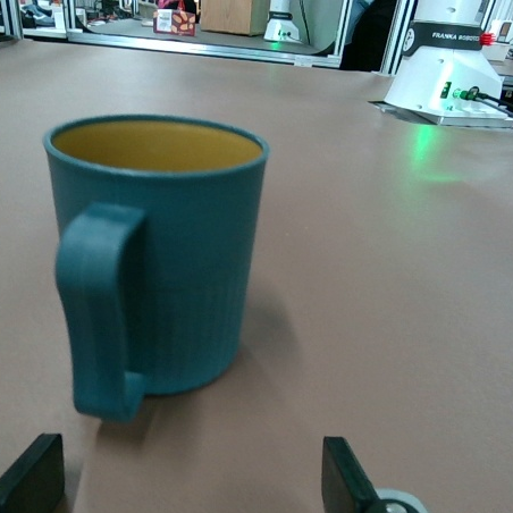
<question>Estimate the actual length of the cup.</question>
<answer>~118 mm</answer>
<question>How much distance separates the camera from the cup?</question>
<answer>~132 mm</answer>
